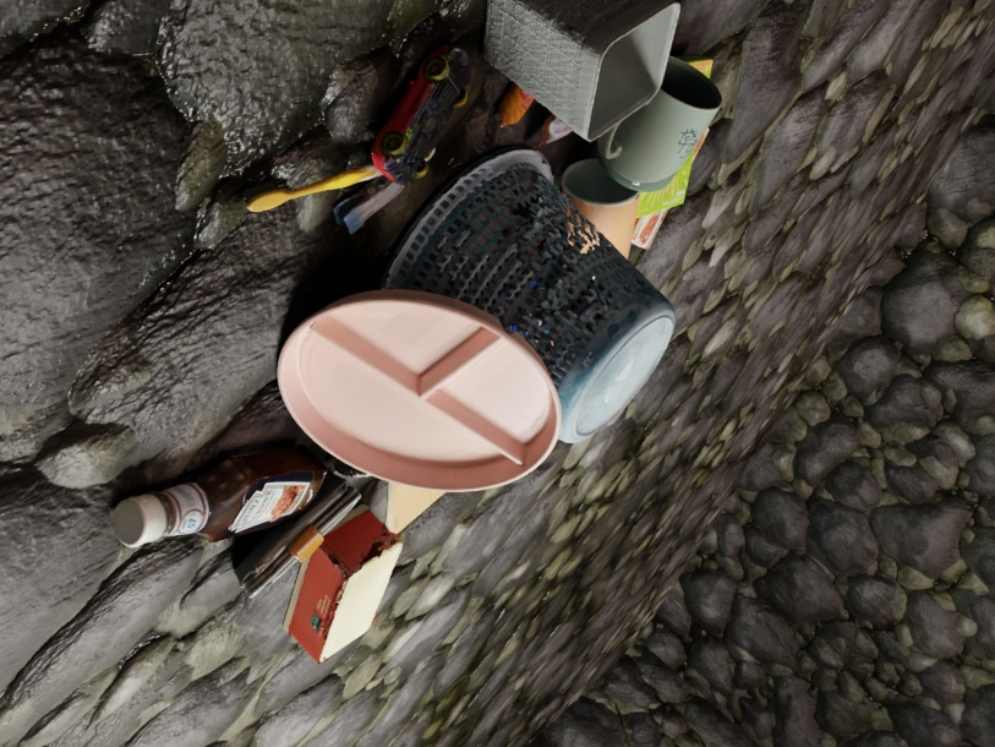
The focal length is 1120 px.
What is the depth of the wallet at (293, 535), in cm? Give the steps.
Opposite edges: (238, 581), (368, 479)
Real size ≈ 15.2 cm
Apparent size = √((368 - 238)² + (581 - 479)²) = 165 px
Distance from the camera = focal length · real size / apparent size = 1120 · 15.2 / 165 = 103.2 cm
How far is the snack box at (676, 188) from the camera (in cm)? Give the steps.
Opposite edges: (704, 140), (630, 241)
Real size ≈ 13.7 cm
Apparent size = √((704 - 630)² + (241 - 140)²) = 125 px
Distance from the camera = focal length · real size / apparent size = 1120 · 13.7 / 125 = 122.8 cm
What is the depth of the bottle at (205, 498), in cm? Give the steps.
Opposite edges: (120, 541), (321, 462)
Real size ≈ 17.5 cm
Apparent size = √((321 - 120)² + (541 - 462)²) = 216 px
Distance from the camera = focal length · real size / apparent size = 1120 · 17.5 / 216 = 90.7 cm
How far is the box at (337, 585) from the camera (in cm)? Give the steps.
Opposite edges: (387, 528), (298, 645)
Real size ≈ 15.7 cm
Apparent size = √((387 - 298)² + (645 - 528)²) = 147 px
Distance from the camera = focal length · real size / apparent size = 1120 · 15.7 / 147 = 119.6 cm
